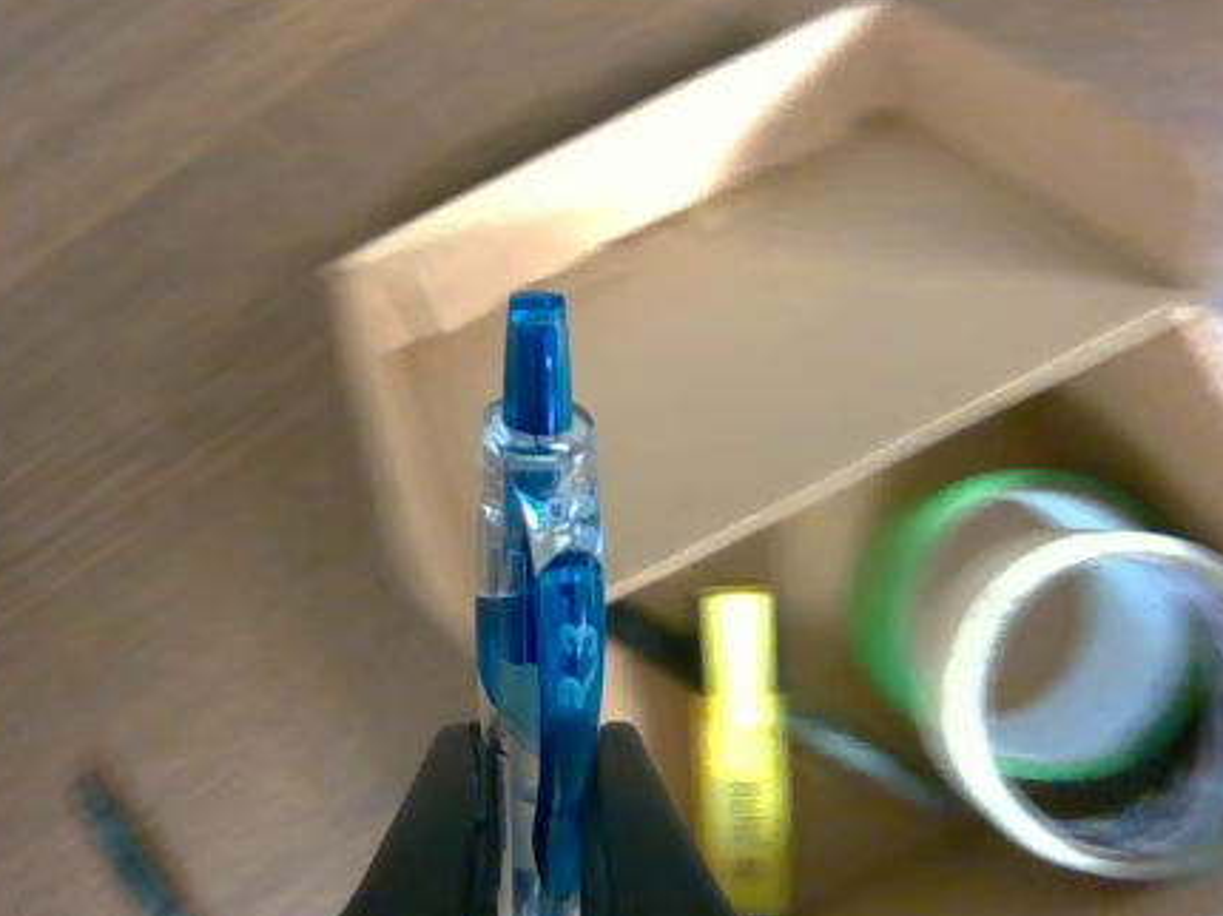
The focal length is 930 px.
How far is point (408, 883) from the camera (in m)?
0.062
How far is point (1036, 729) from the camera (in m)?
0.290
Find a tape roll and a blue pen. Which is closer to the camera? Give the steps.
Tape roll: at (1213, 812), depth ≈ 24.3 cm
Blue pen: at (541, 513), depth ≈ 8.2 cm
Comparison: 8.2 < 24.3
Closer to the camera: blue pen
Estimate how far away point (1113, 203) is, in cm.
23.5
